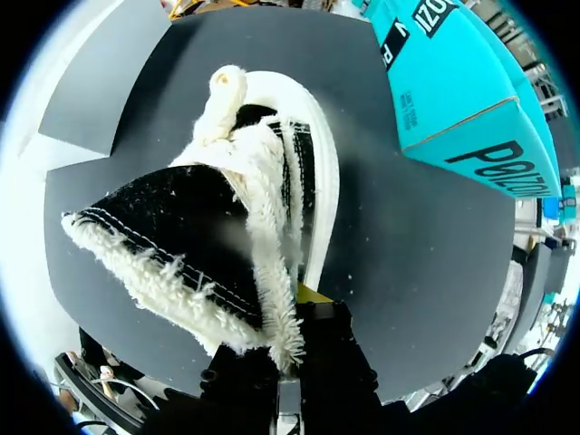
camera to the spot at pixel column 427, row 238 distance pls approx. 18.6 cm
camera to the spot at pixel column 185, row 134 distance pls approx. 17.6 cm
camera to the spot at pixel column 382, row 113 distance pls approx. 18.4 cm
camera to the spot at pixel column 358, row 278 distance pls approx. 18.3 cm
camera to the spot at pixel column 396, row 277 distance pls approx. 18.5 cm
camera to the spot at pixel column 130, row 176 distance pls approx. 17.3 cm
